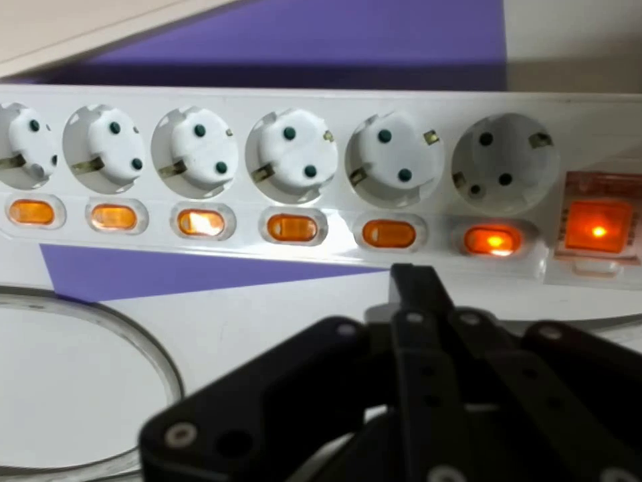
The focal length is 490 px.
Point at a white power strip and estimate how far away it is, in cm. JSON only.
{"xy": [429, 175], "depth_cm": 20.2}
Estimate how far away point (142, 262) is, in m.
0.27
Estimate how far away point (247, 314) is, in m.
0.27
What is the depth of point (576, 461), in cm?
7.3
